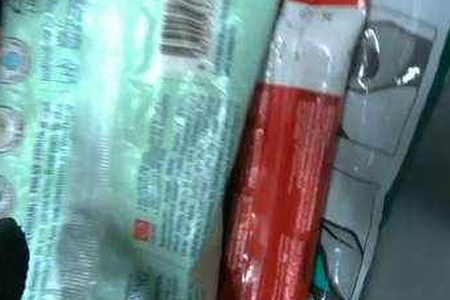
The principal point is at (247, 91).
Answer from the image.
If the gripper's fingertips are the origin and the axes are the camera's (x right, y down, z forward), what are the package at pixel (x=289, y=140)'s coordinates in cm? (1.3, -2.1, 1.8)
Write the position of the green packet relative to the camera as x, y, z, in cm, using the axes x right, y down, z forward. (-2.8, -1.9, 11.1)
